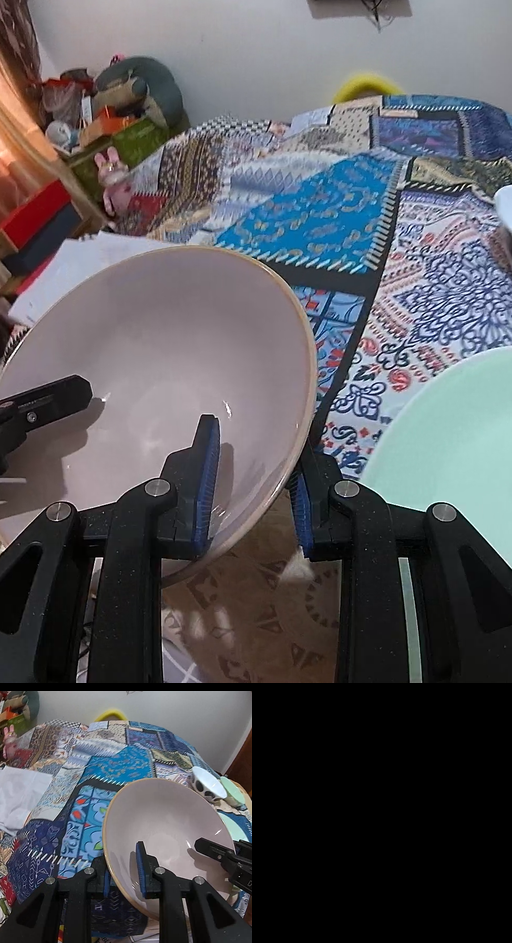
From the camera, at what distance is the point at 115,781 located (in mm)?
295

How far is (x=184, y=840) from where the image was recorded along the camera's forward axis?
0.148 m

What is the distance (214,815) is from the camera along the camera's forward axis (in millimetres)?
138

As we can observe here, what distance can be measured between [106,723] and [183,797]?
749 mm

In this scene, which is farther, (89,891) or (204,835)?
(204,835)

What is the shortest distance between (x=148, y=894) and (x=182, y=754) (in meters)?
0.658

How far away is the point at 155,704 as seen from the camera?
0.999 metres

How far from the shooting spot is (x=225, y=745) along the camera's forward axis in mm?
1395

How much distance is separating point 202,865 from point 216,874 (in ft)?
0.071

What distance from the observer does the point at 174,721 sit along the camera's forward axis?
1.174 m

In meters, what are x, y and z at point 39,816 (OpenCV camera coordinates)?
(-0.166, 0.001, 0.208)

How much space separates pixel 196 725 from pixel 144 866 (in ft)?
6.146

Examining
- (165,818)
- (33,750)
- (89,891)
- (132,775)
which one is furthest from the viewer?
(33,750)

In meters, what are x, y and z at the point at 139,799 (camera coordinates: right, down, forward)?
(0.014, -0.018, 0.130)

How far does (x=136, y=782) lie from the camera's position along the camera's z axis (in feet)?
0.406

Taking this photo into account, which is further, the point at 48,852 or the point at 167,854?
the point at 48,852

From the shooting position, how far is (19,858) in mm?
156

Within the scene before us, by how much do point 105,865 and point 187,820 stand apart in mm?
117

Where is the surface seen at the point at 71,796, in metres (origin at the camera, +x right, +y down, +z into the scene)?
(-0.123, -0.046, 0.269)

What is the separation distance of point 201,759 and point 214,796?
49.7 centimetres

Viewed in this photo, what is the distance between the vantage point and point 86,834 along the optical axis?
0.636 feet

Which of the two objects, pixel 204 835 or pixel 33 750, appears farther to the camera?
pixel 33 750

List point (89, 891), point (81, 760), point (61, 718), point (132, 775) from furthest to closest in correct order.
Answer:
point (61, 718) → point (81, 760) → point (132, 775) → point (89, 891)
